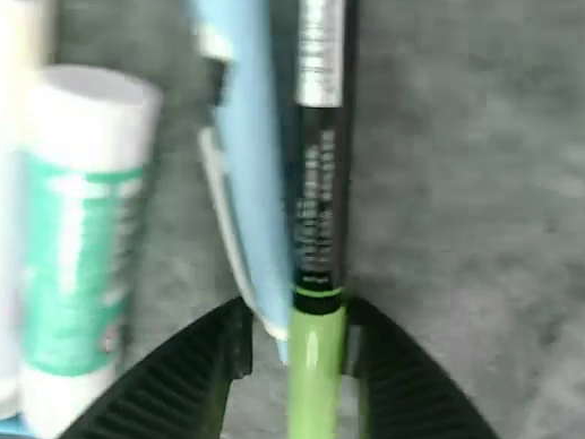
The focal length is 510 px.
Compared with the spot at pixel [506, 343], is the light blue pen at pixel [237, 132] closer to the camera?
a) Yes
b) No
a) Yes
The green-labelled glue stick at pixel [79, 234] from the light blue pen at pixel [237, 132], distance?
a) 67 mm
b) 37 mm
c) 21 mm
b) 37 mm
Give me the depth of the black pen at pixel [316, 188].
a) 221 mm
b) 106 mm
c) 153 mm
d) 74 mm
b) 106 mm
